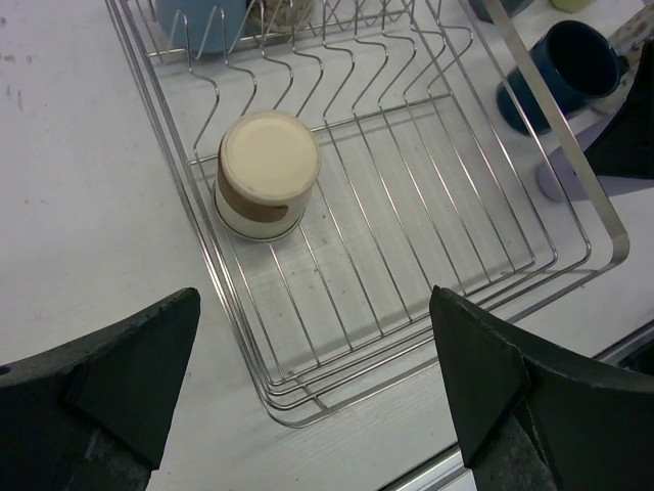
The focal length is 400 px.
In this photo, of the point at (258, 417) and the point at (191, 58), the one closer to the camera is the point at (258, 417).
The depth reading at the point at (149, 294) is three hundred twenty-one millimetres.
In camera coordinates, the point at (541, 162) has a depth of four hundred fifty-four millimetres.
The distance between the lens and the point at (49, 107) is three hundred thirty-seven millimetres.
